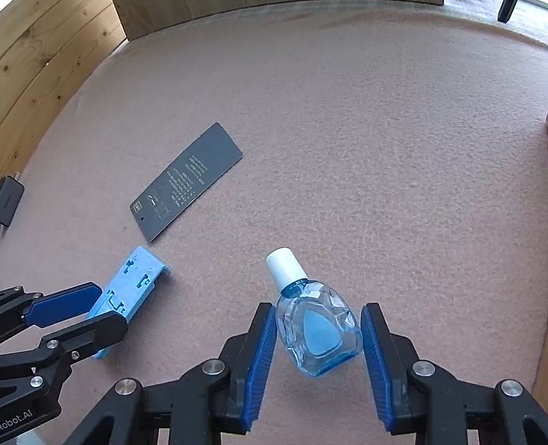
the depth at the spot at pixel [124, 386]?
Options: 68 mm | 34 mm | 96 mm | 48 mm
68 mm
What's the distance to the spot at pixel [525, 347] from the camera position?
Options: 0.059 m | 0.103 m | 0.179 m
0.103 m
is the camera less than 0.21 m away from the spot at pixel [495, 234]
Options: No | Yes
Yes
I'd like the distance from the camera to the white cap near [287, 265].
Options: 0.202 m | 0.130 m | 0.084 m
0.130 m
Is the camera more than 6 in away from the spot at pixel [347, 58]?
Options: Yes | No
Yes
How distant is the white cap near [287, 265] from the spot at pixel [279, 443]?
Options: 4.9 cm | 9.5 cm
9.5 cm
